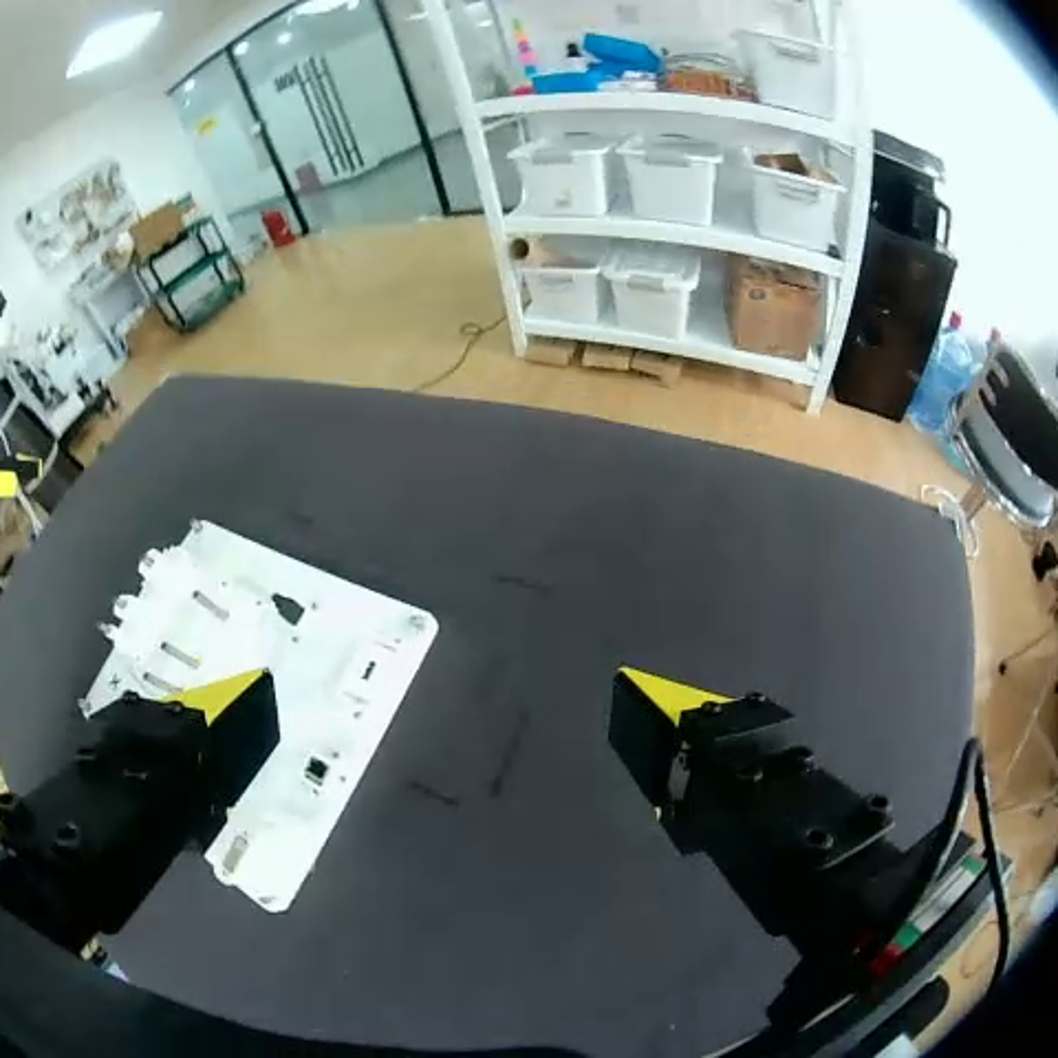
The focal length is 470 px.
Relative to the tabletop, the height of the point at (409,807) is 0.0 cm.
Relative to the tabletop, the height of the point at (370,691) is 3.0 cm.
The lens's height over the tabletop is 30.4 cm.
